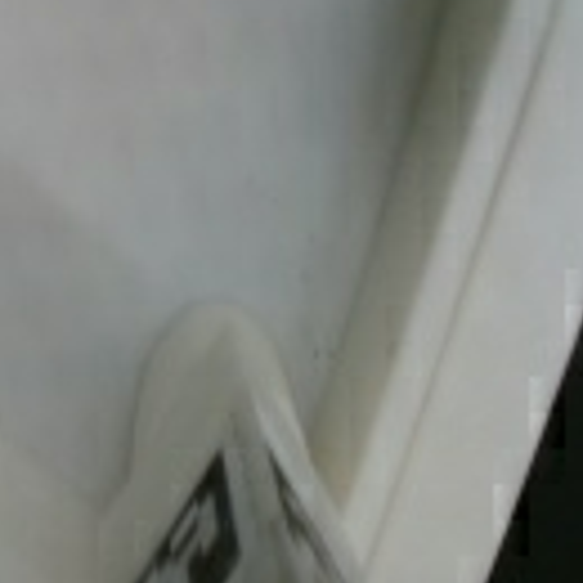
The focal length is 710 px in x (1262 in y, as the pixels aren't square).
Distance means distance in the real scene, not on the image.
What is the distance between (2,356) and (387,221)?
0.260 ft

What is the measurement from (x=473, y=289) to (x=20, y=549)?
0.083 meters

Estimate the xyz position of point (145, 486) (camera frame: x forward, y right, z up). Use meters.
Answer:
(0.116, -0.024, -0.018)

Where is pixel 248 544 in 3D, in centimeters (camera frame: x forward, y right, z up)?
(8.1, -0.5, -1.6)

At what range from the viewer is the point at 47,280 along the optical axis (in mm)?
137

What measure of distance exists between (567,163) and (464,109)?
1.8 centimetres

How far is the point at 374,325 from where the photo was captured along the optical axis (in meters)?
0.139

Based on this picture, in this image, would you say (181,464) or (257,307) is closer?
(181,464)

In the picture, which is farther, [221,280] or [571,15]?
[221,280]

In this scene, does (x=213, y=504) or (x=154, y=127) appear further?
(x=154, y=127)

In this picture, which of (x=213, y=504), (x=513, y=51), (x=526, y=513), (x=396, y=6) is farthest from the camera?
(x=526, y=513)

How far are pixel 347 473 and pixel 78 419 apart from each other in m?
0.055

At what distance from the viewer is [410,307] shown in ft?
0.415

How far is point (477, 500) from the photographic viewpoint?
0.133m

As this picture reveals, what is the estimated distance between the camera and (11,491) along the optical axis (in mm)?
129

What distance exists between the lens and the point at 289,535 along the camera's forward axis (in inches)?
3.01

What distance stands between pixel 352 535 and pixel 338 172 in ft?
0.138

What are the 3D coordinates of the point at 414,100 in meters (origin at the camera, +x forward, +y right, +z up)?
(0.147, 0.025, 0.022)

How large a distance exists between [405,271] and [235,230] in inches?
1.36

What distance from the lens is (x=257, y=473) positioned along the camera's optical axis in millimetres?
89

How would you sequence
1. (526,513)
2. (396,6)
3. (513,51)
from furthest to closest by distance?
(526,513) → (396,6) → (513,51)

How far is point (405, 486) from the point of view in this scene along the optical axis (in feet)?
0.427

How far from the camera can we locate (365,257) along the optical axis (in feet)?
0.491
